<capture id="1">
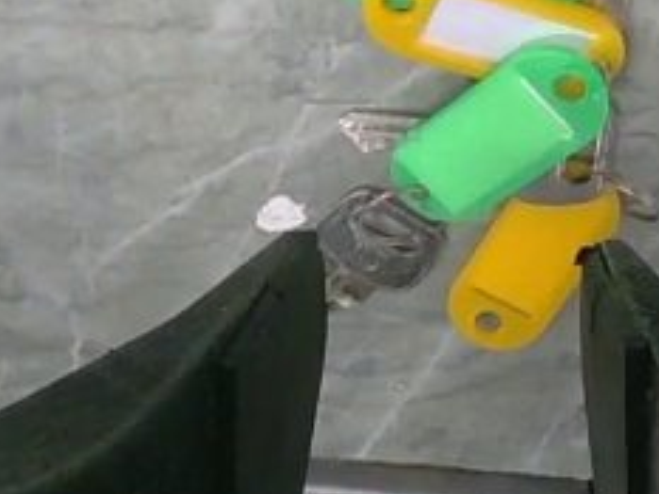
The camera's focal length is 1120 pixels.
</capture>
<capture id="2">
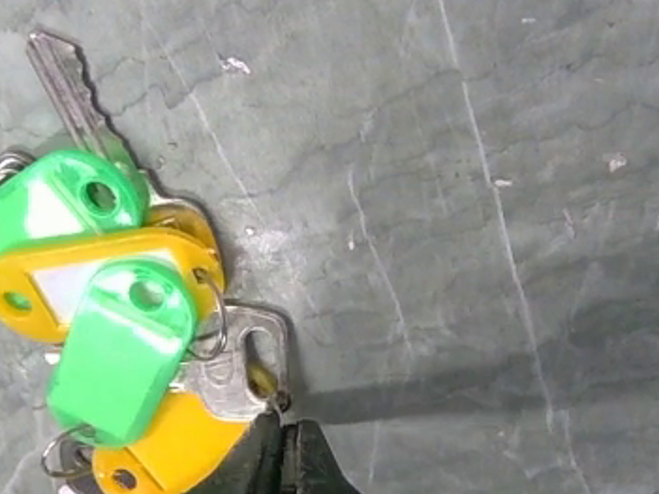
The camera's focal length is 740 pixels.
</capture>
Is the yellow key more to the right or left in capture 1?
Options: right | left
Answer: right
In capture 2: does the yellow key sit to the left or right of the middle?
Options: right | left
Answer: left
